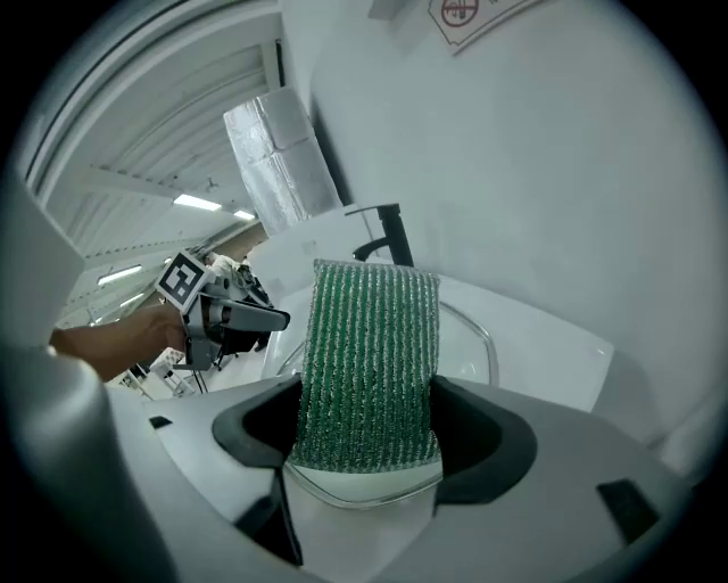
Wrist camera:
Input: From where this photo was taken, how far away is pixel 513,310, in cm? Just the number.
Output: 19
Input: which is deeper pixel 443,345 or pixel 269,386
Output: pixel 443,345
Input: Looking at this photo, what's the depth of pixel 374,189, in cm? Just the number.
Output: 51
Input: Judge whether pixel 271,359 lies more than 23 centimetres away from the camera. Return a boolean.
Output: true
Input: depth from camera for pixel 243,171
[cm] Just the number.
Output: 55
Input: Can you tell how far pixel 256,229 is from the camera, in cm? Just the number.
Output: 402
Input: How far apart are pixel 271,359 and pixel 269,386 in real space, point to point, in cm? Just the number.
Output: 28
